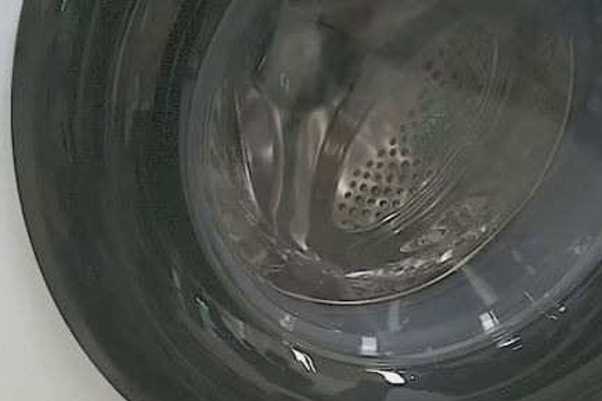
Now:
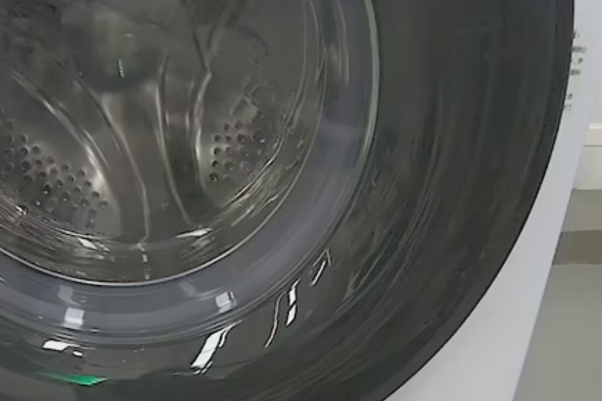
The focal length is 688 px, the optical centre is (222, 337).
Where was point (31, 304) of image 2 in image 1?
[266, 304]
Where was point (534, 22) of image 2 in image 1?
out of view
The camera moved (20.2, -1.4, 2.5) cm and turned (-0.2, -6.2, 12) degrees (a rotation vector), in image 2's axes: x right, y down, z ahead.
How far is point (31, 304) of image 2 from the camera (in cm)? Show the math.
In image 1: (266, 304)
Lens distortion: small
Without the rotation = (266, 304) rotated by (0.2, 6.2, -12) degrees = (333, 285)
Parallax in x = 333 - 31 = 302 px
Pixels from centre = 333 - 222 = 111 px
Depth = (focal length * move right - pixels from centre * move ahead) / parallax = (688 * 20.2 - 111 * 2.5) / 302 = (13897.6 - 277.5) / 302 = 13620.1 / 302 = 45.1 cm
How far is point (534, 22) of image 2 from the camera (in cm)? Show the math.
In image 1: out of view, so can't triangulate
Depth: about 32.8 cm
